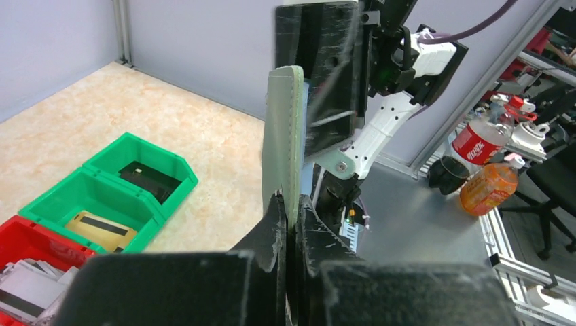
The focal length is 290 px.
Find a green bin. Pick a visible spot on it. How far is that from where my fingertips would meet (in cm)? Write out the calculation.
Where the fingertips would meet: pixel (292, 201), depth ≈ 14.9 cm
Green bin: pixel (85, 193), depth ≈ 56.3 cm
Forward = object depth - fingertip depth = 56.3 - 14.9 = 41.4 cm
Right of the fingertips ≈ -40.2 cm
Down from the fingertips ≈ 3.9 cm
Straight-line distance = √(forward² + right² + down²) = √(41.4² + (-40.2)² + 3.9²) = 57.8 cm
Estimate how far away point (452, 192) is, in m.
0.943
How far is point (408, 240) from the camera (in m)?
0.751
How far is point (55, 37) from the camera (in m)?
0.711
